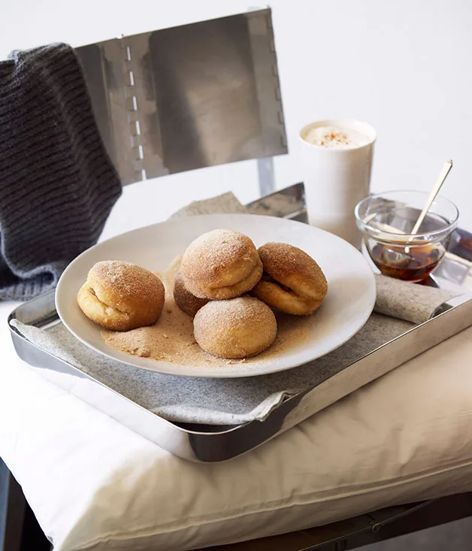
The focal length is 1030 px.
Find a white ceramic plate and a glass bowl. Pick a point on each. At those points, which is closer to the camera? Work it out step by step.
White ceramic plate: pixel (261, 230), depth ≈ 97.2 cm
Glass bowl: pixel (397, 228), depth ≈ 107.8 cm
Depths: 97.2 < 107.8
Closer to the camera: white ceramic plate
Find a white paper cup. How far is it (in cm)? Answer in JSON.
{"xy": [337, 179], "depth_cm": 105.7}
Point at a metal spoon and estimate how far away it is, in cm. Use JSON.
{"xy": [434, 192], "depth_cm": 101.2}
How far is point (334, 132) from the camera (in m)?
1.081
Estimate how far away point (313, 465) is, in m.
0.818
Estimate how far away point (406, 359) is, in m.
0.895
